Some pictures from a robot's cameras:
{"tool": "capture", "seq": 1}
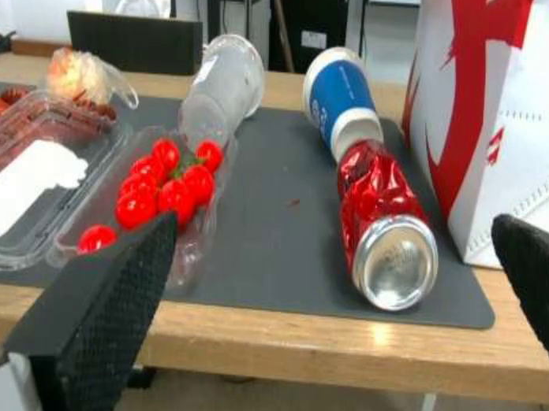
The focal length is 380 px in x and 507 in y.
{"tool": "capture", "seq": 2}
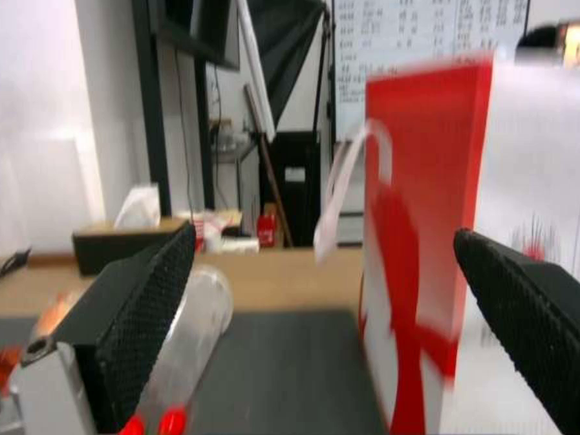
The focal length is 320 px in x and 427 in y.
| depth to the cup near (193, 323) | 42.7 cm |
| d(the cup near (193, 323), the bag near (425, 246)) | 32.0 cm |
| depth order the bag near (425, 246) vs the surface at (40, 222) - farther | The surface at (40, 222) |
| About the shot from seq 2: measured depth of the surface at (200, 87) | 135.2 cm |
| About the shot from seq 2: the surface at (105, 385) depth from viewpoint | 6.8 cm |
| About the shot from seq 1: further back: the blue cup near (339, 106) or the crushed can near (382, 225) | The blue cup |
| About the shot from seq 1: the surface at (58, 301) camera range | 8.0 cm |
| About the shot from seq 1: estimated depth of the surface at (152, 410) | 111.8 cm |
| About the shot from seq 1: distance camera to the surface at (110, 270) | 8.8 cm |
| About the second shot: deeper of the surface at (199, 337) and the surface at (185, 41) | The surface at (185, 41) |
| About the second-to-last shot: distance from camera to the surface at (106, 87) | 56.1 cm |
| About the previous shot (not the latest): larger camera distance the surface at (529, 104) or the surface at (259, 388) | The surface at (259, 388) |
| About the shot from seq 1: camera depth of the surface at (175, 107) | 60.1 cm |
